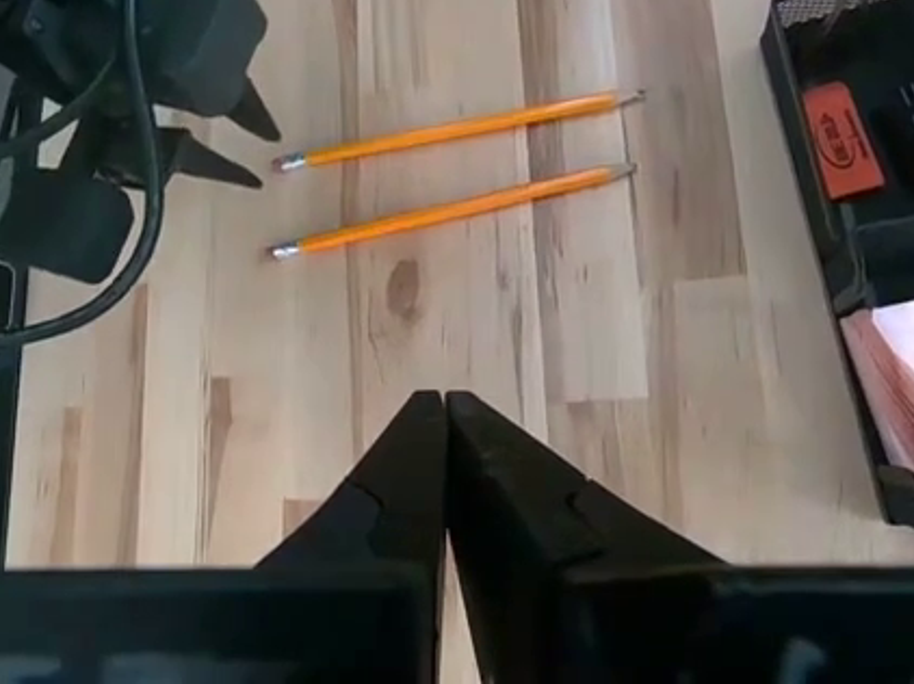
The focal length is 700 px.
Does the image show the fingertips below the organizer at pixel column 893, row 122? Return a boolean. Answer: True
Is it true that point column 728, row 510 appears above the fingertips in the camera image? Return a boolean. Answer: False
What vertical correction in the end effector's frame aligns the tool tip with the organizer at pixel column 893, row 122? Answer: Up 0.9 inches
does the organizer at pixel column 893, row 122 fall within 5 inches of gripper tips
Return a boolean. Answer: False
